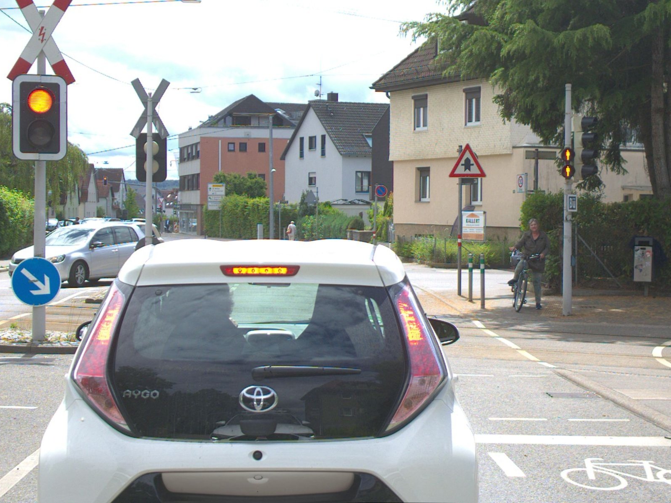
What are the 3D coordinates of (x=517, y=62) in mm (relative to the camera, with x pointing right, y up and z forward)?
(3508, 3607, 27669)

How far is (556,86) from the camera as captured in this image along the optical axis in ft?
94.7

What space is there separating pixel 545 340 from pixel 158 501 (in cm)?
1724

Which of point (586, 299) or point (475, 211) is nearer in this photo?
point (586, 299)

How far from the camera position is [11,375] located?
48.2 ft

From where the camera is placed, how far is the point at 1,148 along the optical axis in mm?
70687

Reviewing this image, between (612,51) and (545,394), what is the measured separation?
13.1m

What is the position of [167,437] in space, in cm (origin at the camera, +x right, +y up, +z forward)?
(-59, -66, 510)

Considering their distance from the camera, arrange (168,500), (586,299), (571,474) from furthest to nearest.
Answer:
(586,299) > (571,474) > (168,500)

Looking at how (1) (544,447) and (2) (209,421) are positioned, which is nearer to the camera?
(2) (209,421)

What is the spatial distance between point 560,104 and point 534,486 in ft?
59.4

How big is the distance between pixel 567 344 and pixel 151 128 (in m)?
12.1

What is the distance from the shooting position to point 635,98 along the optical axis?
26783 millimetres

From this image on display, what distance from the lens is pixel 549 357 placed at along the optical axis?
1893 centimetres

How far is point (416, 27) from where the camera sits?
2809 centimetres

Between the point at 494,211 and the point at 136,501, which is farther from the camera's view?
the point at 494,211

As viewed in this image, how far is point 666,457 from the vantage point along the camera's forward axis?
10011 mm

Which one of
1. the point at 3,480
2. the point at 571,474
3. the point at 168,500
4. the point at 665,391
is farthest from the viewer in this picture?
the point at 665,391

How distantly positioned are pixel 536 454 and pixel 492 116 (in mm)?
42870

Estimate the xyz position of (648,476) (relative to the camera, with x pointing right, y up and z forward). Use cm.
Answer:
(198, -142, 912)

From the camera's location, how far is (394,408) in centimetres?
508

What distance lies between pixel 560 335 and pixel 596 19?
23.1 ft

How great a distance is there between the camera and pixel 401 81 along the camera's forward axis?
57.7m
